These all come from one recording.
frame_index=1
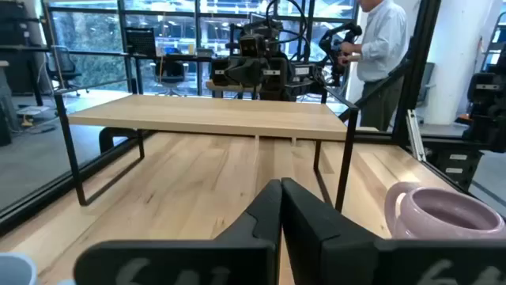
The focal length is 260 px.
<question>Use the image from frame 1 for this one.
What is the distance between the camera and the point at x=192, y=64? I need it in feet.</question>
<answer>11.7 feet, roughly.</answer>
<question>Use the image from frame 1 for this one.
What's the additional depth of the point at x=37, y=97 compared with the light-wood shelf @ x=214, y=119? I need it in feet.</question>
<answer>Close to 10.2 feet.</answer>
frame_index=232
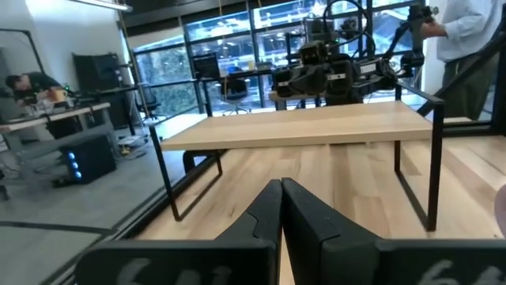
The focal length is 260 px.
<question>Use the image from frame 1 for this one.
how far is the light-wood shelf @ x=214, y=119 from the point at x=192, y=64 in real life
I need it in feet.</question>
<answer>11.3 feet or so.</answer>
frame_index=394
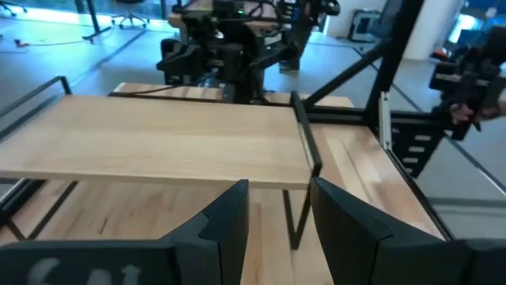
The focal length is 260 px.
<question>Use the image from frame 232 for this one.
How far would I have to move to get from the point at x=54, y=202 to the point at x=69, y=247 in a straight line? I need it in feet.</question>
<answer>About 3.4 feet apart.</answer>
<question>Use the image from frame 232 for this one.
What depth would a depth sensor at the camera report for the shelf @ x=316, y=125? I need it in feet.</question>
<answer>About 1.3 feet from the camera.</answer>
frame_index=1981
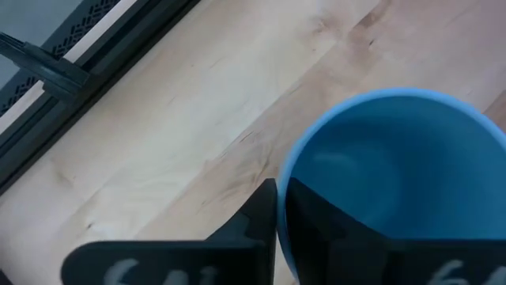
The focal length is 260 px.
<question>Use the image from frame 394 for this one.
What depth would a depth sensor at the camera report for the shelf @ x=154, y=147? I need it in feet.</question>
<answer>1.1 feet.</answer>
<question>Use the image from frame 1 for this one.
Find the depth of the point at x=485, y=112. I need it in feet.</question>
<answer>Close to 2.3 feet.</answer>
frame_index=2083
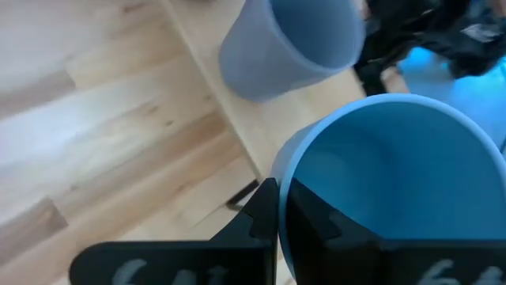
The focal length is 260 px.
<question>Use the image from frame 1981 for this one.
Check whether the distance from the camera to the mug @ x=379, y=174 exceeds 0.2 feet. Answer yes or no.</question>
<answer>Yes.</answer>
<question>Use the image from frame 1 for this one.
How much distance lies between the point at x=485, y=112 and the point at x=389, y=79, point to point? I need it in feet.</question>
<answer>Around 0.9 feet.</answer>
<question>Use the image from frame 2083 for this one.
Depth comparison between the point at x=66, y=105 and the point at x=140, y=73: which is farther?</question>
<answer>I'd go with the point at x=140, y=73.</answer>
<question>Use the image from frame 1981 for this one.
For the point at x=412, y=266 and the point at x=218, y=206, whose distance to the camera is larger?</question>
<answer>The point at x=218, y=206 is further.</answer>
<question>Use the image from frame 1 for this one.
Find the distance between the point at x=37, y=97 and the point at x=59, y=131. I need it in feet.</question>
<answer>Somewhere around 2.9 feet.</answer>
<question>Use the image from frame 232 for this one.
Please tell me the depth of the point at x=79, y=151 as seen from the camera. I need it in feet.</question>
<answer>Close to 9.3 feet.</answer>
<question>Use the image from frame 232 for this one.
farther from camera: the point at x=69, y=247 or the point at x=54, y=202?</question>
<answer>The point at x=54, y=202 is the more distant one.</answer>
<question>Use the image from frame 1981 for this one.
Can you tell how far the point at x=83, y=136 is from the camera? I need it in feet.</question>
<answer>0.6 feet, roughly.</answer>
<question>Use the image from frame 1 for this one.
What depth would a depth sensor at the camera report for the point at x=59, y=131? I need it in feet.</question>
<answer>It's roughly 10.2 feet from the lens.</answer>
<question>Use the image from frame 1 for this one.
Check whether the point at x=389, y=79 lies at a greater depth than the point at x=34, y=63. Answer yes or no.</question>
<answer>No.</answer>
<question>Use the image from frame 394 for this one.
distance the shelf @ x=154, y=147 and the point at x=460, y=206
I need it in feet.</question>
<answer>Somewhere around 6.8 feet.</answer>
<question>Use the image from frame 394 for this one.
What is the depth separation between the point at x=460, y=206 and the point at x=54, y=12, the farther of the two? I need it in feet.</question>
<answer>Close to 7.9 feet.</answer>
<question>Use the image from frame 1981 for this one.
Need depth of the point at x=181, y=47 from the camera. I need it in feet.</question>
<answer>Maybe 0.6 feet.</answer>
